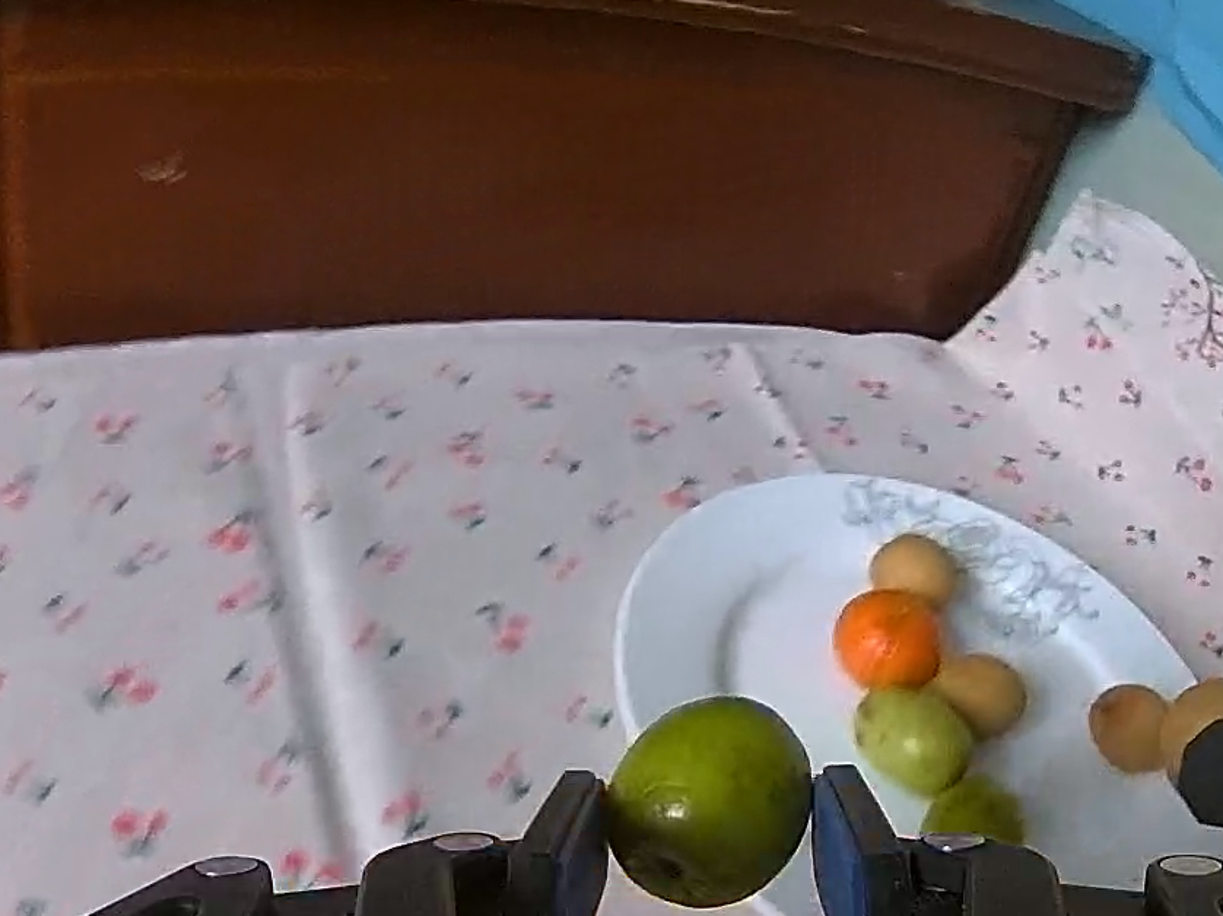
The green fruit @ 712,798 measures 3 cm across.
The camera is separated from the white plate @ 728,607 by 33 cm.
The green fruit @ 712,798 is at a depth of 14 cm.
